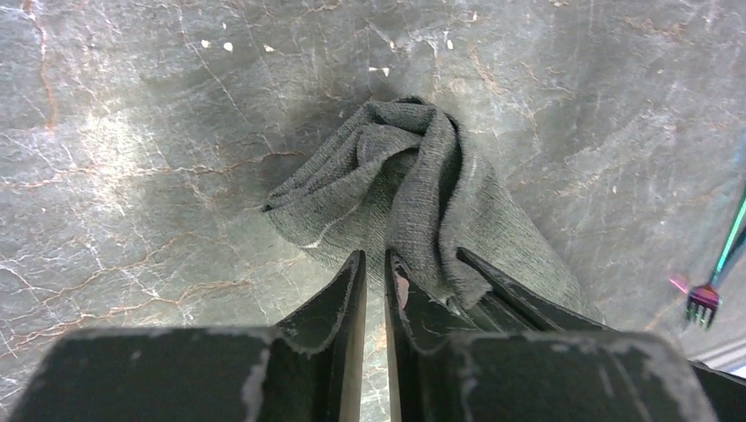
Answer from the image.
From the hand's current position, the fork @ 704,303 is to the right.
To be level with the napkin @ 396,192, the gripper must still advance 19 mm.
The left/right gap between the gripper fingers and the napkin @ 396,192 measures 9 mm right.
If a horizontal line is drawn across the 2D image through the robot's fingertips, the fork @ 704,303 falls below it.
